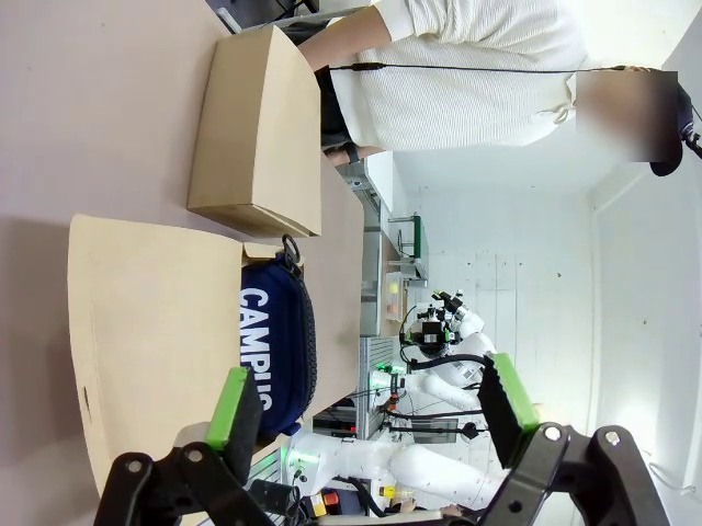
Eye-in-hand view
For the point at (559, 137) versus the point at (525, 92), the deeper object is the point at (559, 137).
The estimated depth of the point at (689, 277) from the camera is 1.92 metres.
Of the point at (454, 121) and the point at (539, 281), the one in front from the camera's view is the point at (454, 121).
The distance from the camera to the point at (306, 384) is 0.47 metres.
